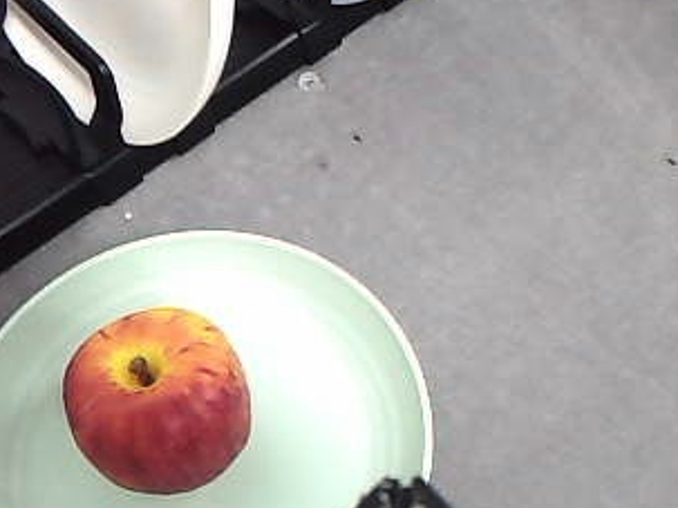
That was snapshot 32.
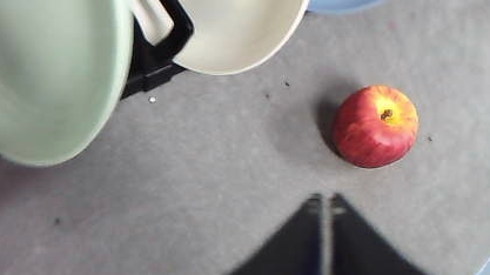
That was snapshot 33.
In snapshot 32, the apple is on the left.
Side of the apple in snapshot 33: right.
